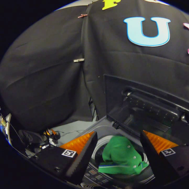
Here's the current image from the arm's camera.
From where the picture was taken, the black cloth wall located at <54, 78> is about 0.795 m away.
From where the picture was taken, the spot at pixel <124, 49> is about 0.493 m away.
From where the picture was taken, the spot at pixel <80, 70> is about 0.875 m away.
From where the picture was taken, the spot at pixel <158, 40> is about 0.295 m away.
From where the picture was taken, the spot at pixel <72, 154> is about 0.070 m away.
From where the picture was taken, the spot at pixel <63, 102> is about 0.976 m away.
